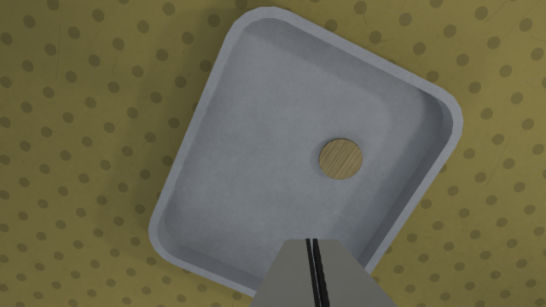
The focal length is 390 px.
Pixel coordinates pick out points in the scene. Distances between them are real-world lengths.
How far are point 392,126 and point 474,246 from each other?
0.08 meters

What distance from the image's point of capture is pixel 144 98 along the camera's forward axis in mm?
187

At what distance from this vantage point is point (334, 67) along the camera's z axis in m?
0.18

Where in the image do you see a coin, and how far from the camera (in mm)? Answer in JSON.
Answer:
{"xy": [340, 159], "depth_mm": 188}

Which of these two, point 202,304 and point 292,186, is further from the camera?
point 202,304

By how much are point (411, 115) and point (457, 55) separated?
33 millimetres

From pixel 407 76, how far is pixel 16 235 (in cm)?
21.9

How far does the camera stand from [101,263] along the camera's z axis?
21.9cm

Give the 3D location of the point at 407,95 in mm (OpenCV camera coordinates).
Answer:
(62, -26, 179)

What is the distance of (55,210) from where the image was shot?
0.21 meters

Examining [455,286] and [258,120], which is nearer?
[258,120]

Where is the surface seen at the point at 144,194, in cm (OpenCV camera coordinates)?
(-6.7, 2.2, 20.4)

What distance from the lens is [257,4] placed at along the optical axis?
17.1 centimetres

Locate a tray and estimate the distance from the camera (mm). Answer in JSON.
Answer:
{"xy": [279, 143], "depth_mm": 189}

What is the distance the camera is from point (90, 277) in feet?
0.73

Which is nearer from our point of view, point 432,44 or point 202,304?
point 432,44

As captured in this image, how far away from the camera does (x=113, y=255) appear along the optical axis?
217 millimetres

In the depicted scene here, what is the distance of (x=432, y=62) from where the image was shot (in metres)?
0.18

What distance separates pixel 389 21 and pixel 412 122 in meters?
0.05
